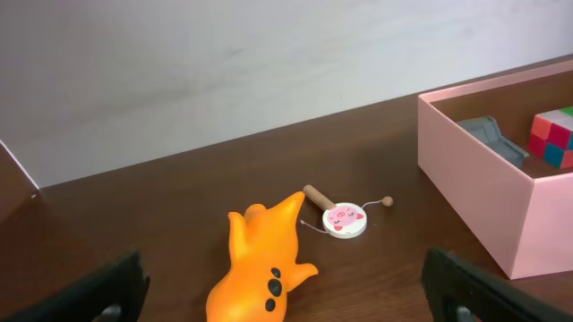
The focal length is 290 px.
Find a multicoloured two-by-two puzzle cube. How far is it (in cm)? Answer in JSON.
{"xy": [551, 130], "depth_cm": 33.1}
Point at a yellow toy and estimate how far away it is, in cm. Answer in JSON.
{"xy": [247, 296], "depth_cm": 21.6}
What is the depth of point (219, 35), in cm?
53.8
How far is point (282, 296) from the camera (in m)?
0.228
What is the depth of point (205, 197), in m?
0.461
